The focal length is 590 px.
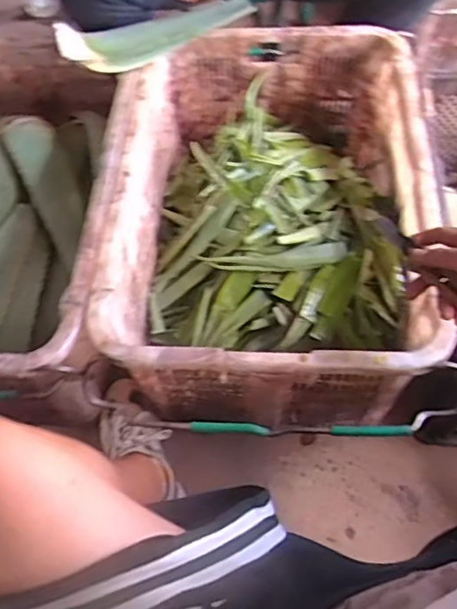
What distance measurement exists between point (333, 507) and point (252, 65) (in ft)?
2.87

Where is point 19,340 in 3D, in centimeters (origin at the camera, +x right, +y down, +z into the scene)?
(-37.0, 6.4, 104.1)

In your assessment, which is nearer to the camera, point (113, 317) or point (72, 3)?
point (113, 317)

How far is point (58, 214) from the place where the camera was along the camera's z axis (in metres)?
1.15

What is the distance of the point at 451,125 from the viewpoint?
1334 millimetres

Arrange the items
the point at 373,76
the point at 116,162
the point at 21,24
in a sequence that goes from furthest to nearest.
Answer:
the point at 21,24
the point at 373,76
the point at 116,162

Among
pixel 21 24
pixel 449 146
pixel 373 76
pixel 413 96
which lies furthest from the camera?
pixel 21 24

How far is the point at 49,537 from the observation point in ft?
1.66

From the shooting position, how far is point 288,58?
119.8 centimetres

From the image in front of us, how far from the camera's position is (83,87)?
1.22 metres

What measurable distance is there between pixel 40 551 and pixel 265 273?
58.6 centimetres

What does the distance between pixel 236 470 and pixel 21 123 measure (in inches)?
31.55

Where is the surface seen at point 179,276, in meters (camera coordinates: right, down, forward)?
(-0.090, -0.052, 1.069)

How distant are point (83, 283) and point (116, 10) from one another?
0.65 m

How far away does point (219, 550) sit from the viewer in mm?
550

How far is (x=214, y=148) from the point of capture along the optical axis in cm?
113.8

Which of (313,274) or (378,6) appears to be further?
(378,6)

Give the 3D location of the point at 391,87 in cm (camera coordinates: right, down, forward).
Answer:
(31.6, -41.9, 111.9)

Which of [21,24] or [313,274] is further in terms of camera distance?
[21,24]

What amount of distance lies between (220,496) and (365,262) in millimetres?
460

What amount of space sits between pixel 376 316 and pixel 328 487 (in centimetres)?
31.4

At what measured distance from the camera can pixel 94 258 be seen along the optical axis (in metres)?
0.84

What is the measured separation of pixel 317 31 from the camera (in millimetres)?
1152
